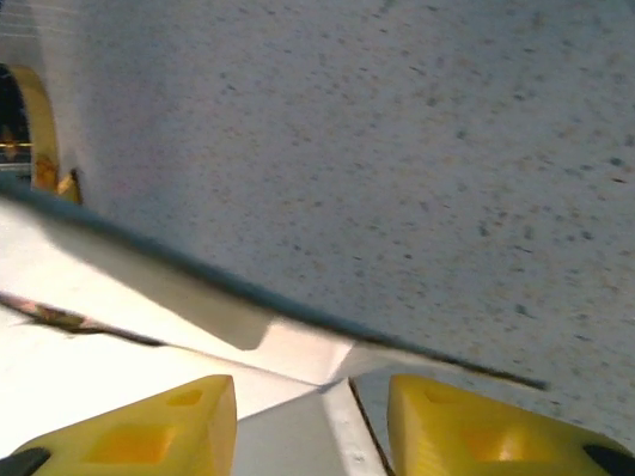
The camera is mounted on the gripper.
Is the distance from the camera to the point at 240,172 greater than the distance to the point at 505,328? -> Yep
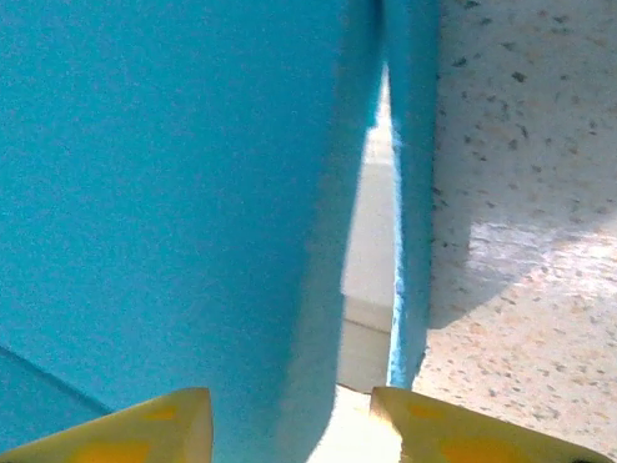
Is the distance from the camera to the point at 593,454 greater than the distance to the point at 68,301? -> Nope
